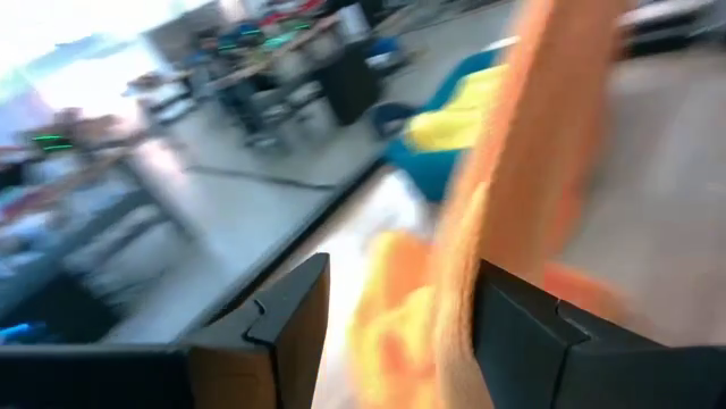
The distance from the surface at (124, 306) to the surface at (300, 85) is 2.31m.
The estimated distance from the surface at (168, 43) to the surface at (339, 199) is 3.85m.
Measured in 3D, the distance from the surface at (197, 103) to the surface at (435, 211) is 3.94m.
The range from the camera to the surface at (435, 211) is 0.38m.
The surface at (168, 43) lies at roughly 3.48m from the camera.
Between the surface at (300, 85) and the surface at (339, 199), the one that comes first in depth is the surface at (339, 199).
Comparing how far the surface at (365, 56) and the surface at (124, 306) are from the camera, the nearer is the surface at (124, 306).
